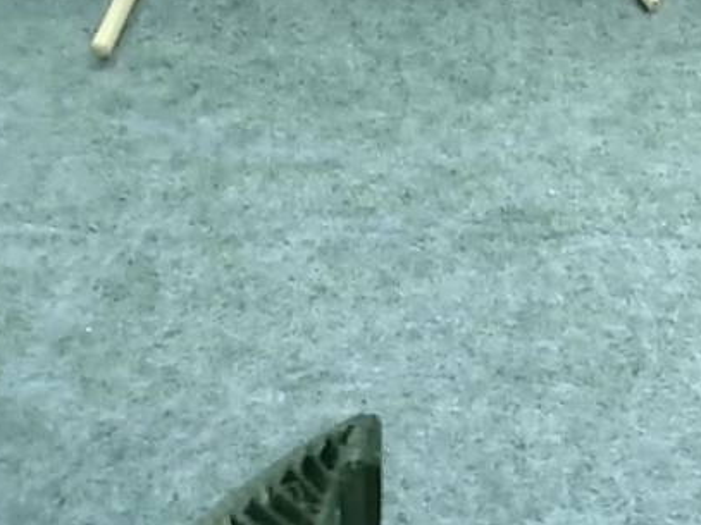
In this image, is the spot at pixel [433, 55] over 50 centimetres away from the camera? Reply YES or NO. NO.
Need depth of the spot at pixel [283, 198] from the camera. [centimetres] 22.1 centimetres.
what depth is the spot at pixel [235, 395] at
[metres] 0.193 metres.
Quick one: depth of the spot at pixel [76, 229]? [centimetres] 21.4 centimetres.
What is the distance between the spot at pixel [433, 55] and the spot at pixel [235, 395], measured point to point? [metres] 0.125 metres.
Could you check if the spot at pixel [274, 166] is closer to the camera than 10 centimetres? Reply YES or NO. NO.
